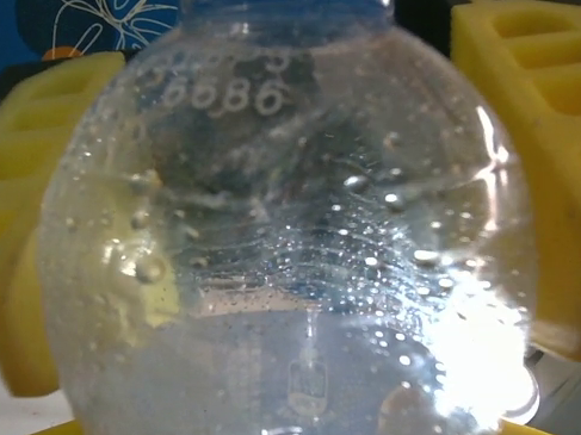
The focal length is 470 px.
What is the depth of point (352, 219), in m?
0.051
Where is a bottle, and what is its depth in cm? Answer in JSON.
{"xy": [320, 283], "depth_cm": 5.1}
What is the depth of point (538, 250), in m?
0.051
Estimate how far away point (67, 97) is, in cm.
7.9
